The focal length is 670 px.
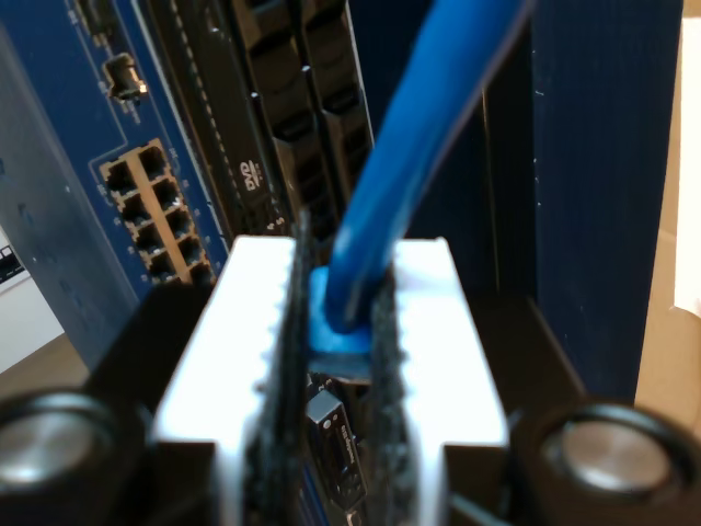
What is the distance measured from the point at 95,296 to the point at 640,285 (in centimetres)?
31.2

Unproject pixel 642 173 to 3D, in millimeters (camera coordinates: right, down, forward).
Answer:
(157, -48, 373)

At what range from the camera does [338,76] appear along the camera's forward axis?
29.3cm

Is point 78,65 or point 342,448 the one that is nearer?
point 78,65

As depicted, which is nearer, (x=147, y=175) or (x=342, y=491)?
(x=147, y=175)

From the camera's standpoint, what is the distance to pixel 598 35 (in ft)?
1.165

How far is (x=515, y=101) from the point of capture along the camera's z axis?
405 millimetres

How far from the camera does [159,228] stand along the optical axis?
10.80 inches

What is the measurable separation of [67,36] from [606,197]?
0.992 ft

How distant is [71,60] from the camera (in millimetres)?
232

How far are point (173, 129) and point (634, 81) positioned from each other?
0.780ft

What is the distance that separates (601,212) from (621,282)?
0.048 meters

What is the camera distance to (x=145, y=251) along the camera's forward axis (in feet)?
0.901

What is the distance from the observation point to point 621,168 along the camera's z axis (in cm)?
38.2

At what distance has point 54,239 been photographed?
330 millimetres

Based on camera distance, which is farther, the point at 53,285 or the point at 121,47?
the point at 53,285

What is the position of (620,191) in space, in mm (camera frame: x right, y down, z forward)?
(152, -40, 390)
